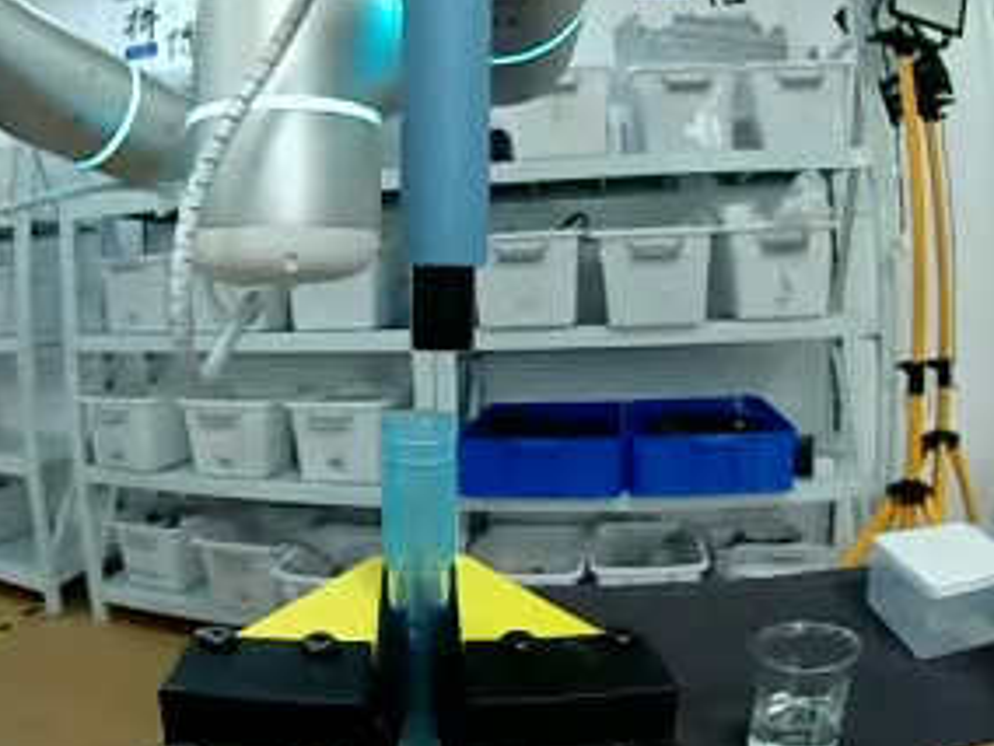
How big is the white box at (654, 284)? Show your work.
Real size ~ 23.4 cm
Opposite edges: (652, 230), (656, 328)
Size in pixels = sqrt((656 - 652)**2 + (328 - 230)**2) = 98 px
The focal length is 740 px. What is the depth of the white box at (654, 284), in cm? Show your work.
Depth = focal length * real size / size in pixels = 740 * 23.4 / 98 = 176.7 cm
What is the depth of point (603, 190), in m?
2.131
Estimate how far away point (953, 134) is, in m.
1.997
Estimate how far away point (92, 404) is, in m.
2.103
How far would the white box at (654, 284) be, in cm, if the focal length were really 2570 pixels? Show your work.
Depth = focal length * real size / size in pixels = 2570 * 23.4 / 98 = 613.7 cm
